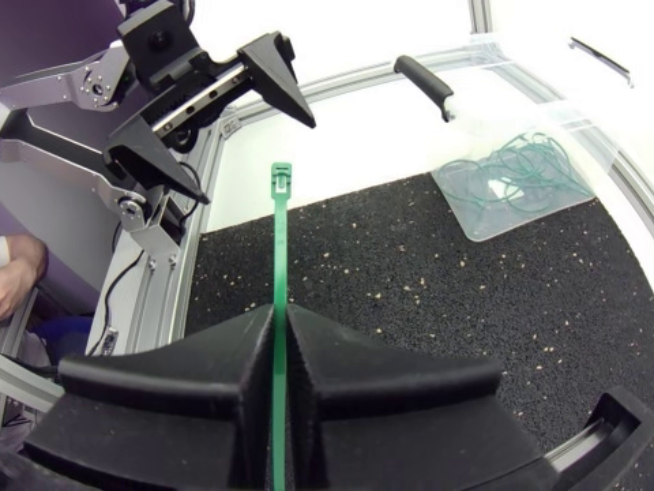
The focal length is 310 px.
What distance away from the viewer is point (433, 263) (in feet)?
1.085

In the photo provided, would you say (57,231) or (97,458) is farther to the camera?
(57,231)

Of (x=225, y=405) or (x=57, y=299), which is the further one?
(x=57, y=299)

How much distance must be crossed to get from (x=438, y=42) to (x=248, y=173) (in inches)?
22.05

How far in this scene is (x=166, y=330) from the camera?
1.083 ft

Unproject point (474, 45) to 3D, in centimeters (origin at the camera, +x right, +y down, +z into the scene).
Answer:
(19.2, -23.7, 29.0)

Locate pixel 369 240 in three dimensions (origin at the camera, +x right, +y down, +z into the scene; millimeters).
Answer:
(52, -5, 372)

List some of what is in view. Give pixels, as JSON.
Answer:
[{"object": "tie", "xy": [281, 233]}]

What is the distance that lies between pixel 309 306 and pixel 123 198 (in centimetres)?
27.6

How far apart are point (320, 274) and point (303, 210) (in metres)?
0.113

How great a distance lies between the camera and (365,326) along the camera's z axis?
0.308 m

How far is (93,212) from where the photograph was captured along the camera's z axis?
1267 mm

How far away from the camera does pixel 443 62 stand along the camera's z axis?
61.2cm

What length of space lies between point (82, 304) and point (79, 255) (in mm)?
333

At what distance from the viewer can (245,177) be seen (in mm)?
536

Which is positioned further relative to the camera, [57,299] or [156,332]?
[57,299]

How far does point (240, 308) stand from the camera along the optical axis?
357 mm

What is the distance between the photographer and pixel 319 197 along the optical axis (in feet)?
1.479
